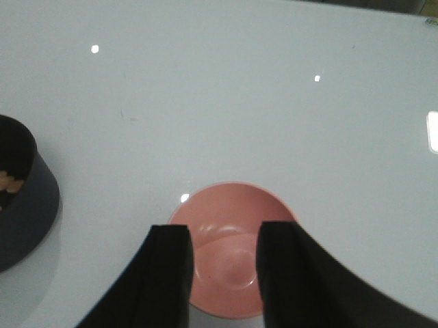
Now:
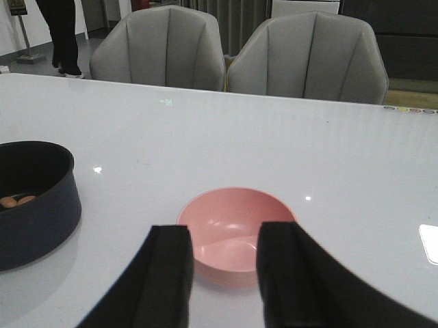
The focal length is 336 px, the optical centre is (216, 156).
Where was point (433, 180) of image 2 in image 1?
out of view
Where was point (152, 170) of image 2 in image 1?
[136, 128]
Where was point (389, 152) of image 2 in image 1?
[420, 98]
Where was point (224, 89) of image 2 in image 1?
out of view
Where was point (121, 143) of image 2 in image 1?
[99, 83]
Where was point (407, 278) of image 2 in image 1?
[418, 289]
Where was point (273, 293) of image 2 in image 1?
on the gripper
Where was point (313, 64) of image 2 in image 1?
out of view
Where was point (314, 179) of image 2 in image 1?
[326, 142]
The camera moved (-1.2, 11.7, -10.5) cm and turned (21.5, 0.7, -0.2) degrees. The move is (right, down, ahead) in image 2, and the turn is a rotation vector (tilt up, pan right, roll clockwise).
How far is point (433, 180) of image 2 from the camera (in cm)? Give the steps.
Same point in image 1: out of view, so can't triangulate
Estimated depth: about 54.5 cm
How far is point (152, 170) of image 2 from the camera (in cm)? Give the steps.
Same point in image 1: (136, 128)
Lens distortion: small
Corrected for the turn = (136, 128) rotated by (-21.5, -0.7, 0.2) degrees = (128, 257)
Disparity in y = 257 - 170 = 87 px
Pixels from centre = 257 - 156 = 101 px
Depth = (focal length * move down - pixels from centre * move ahead) / disparity = (336 * 11.7 - 101 * (-10.5)) / 87 = (3931.2 - (-1060.5)) / 87 = 4991.7 / 87 = 57.4 cm
